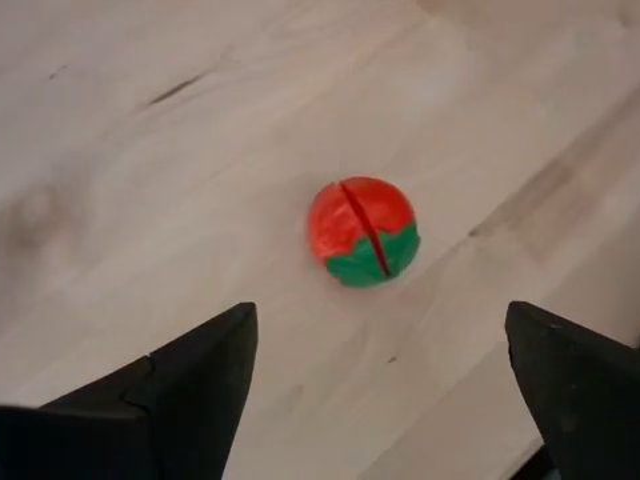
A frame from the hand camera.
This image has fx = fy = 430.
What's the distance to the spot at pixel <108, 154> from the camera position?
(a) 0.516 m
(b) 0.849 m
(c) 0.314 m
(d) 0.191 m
(d) 0.191 m
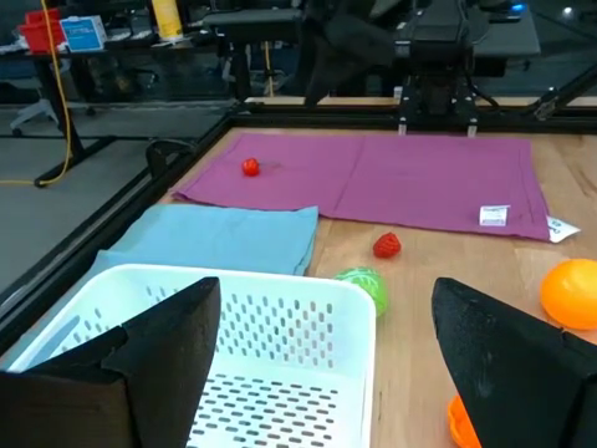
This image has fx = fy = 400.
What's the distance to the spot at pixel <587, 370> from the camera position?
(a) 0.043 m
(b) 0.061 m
(b) 0.061 m
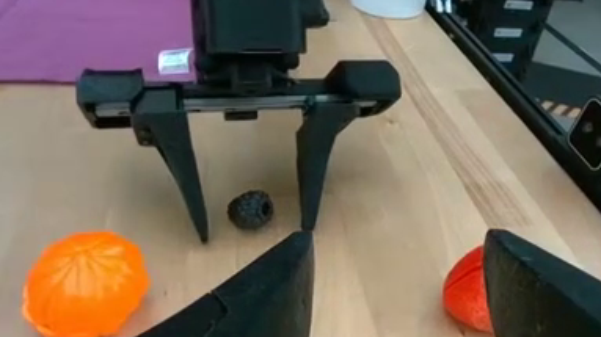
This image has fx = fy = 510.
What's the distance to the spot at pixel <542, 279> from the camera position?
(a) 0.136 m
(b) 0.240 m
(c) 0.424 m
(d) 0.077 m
(d) 0.077 m
